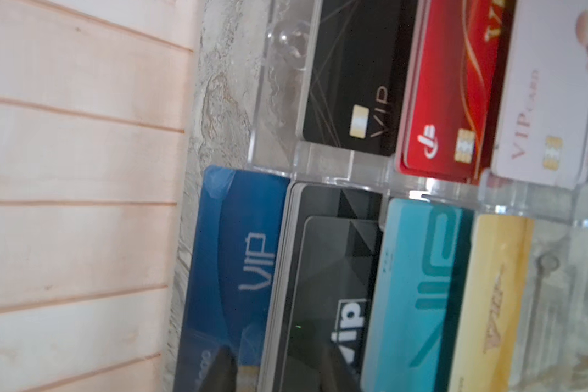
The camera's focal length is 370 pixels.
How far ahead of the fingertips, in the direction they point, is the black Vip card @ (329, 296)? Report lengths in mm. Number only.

34

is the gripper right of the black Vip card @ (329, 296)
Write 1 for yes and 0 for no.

0

